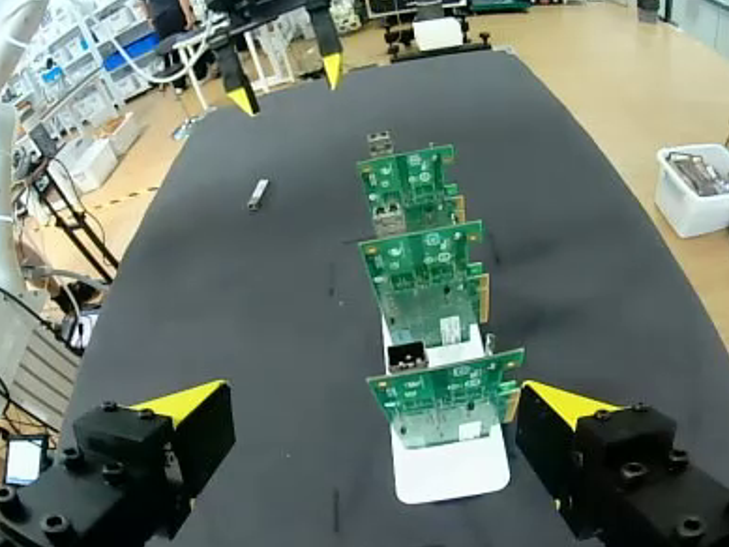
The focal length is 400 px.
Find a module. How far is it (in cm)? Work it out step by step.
Position in the image: (433, 295)
Endpoints: (377, 298), (487, 278)
Size in pixels = √((487 − 377)² + (298 − 278)²) = 112 px
True size ≈ 6.7 cm
Distance = focal length × true size ÷ size in pixels = 400 × 6.7 ÷ 112 = 23.9 cm
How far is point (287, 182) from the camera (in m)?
0.52
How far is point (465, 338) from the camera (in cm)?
28.0
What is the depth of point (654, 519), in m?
0.04
